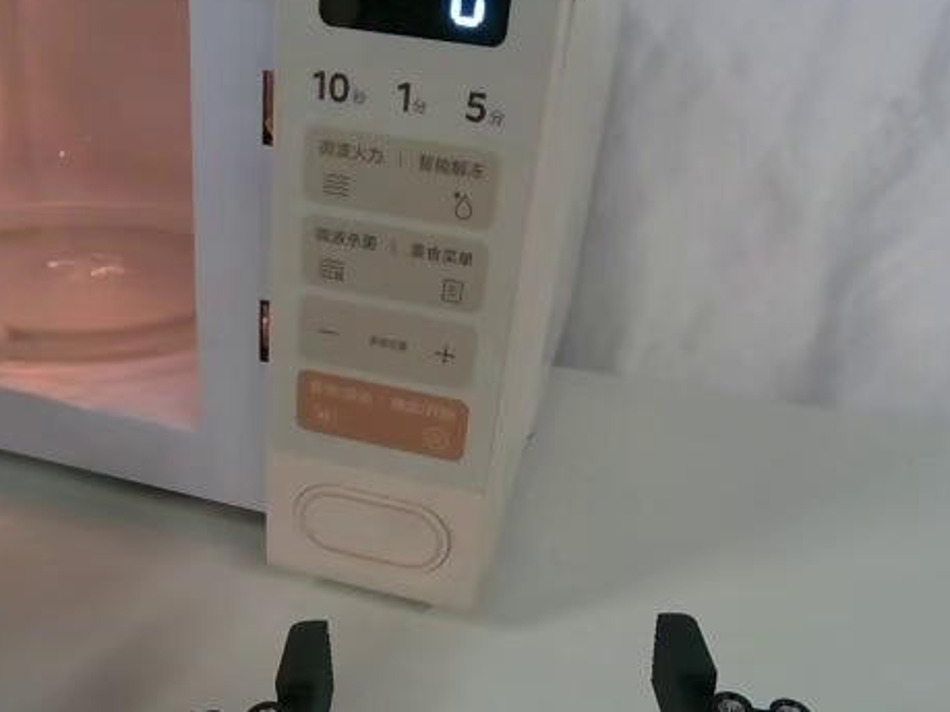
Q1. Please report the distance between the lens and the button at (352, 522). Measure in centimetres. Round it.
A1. 29 centimetres

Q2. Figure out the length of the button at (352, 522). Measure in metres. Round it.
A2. 0.06 metres

